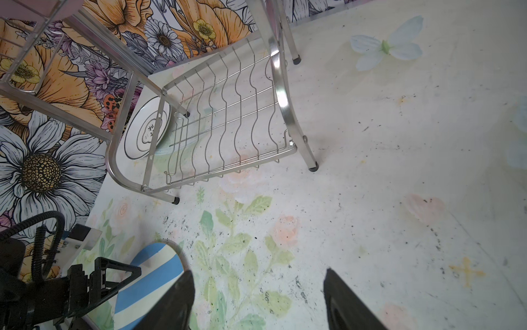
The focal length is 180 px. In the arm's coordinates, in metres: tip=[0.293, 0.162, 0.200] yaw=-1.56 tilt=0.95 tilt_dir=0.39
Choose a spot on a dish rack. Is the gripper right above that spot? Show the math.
Dish rack: pixel (229, 133)
Where the gripper would land: (321, 264)
Offset right in the picture ≈ -0.164 m
Offset up in the picture ≈ 0.246 m
Picture right, in the arm's axes = (cos(yaw), sin(yaw)) = (cos(-1.56), sin(-1.56)) = (0.011, -1.000)
Picture up, in the arm's axes = (-sin(yaw), cos(yaw)) = (1.000, 0.011)
Move = offset right · picture right + offset up · picture up = -0.164 · (0.011, -1.000) + 0.246 · (1.000, 0.011) = (0.244, 0.167) m
Target = tip + move = (0.293, 0.162) + (0.244, 0.167) = (0.537, 0.329) m
Length of the move = √(0.244² + 0.167²) = 0.296 m
Lined up (within 0.02 m)? 0.296 ≥ 0.02, so no
